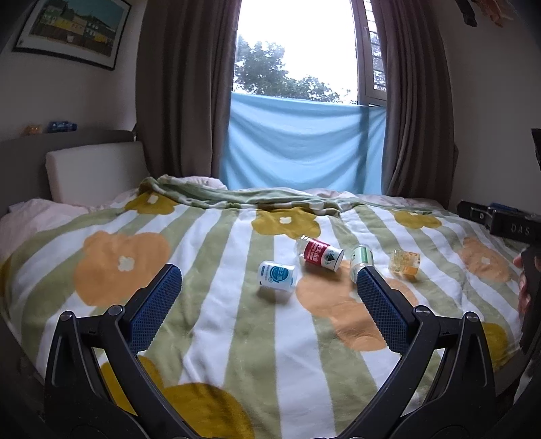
1. The red-labelled cup near (320, 253): which way does the yellow cup near (404, 264) have to move to get there, right or left?
left
2. Could you check if the blue-labelled cup near (277, 276) is to the left or right of the green-labelled cup near (361, 258) in this image?
left
3. Does the red-labelled cup near (320, 253) stay within the width that fits between gripper fingers opened to 10cm?
Yes.
